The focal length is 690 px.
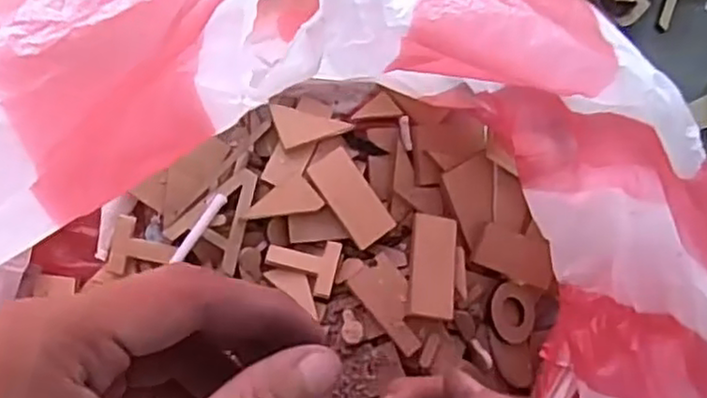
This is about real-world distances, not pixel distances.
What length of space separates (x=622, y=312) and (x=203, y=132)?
0.173 m

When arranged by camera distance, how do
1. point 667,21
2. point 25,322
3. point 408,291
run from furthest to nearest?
point 667,21
point 408,291
point 25,322

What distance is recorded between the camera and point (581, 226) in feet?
0.876

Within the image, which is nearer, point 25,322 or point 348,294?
point 25,322

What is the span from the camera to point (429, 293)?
0.915 ft

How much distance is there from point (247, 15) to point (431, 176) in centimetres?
14.8

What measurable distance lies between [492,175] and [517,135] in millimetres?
29

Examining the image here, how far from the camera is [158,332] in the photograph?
0.551 ft

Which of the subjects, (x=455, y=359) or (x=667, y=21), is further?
(x=667, y=21)

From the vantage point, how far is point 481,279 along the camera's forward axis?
11.83 inches

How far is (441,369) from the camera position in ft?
0.926

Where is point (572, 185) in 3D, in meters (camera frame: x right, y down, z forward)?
(0.084, -0.005, 0.265)

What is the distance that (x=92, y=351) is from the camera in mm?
155

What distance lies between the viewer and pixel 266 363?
180 mm

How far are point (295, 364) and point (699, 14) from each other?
0.261 meters

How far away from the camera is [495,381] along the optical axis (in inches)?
11.68

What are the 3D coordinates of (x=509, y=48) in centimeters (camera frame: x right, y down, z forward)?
(3.5, -3.4, 15.6)

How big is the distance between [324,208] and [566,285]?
10.2 cm

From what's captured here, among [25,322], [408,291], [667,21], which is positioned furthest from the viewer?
[667,21]

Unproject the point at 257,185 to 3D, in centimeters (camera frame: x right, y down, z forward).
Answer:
(-4.0, -0.6, 28.5)

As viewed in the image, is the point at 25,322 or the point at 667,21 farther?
the point at 667,21

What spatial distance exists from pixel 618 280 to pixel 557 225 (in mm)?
30

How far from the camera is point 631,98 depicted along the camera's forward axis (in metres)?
0.164
